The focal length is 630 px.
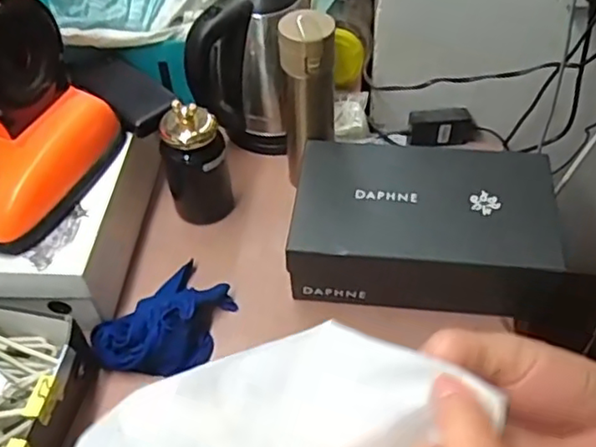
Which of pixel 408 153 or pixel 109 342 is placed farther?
pixel 408 153

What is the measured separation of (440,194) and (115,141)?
382 millimetres

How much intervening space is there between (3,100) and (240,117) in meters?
0.313

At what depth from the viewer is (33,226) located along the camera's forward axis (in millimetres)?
669

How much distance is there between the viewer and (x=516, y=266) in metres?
0.655

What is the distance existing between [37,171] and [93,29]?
26.4 cm

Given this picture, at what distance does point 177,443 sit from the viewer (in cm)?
28.7

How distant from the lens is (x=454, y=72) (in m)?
0.805

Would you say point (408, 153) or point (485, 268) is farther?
point (408, 153)

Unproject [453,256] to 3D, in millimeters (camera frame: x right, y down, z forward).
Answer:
(167, 36, 668)

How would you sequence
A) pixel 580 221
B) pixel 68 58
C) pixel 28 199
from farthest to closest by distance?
pixel 580 221 > pixel 68 58 > pixel 28 199

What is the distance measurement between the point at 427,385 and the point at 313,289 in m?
0.511

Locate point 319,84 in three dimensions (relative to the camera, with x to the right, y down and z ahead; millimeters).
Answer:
(26, -159, 734)

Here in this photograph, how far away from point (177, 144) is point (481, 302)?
393 millimetres

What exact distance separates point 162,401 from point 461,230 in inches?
17.85

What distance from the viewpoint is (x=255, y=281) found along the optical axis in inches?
33.31

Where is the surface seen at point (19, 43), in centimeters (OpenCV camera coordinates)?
(-27.5, -17.7, 64.6)

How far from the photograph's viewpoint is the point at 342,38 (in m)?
0.949

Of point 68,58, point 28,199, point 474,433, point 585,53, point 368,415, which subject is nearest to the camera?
point 474,433

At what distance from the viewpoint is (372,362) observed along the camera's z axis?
0.243 meters

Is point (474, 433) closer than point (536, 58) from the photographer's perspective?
Yes

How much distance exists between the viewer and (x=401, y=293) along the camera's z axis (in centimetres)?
72.3

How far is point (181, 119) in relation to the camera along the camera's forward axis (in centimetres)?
73.8
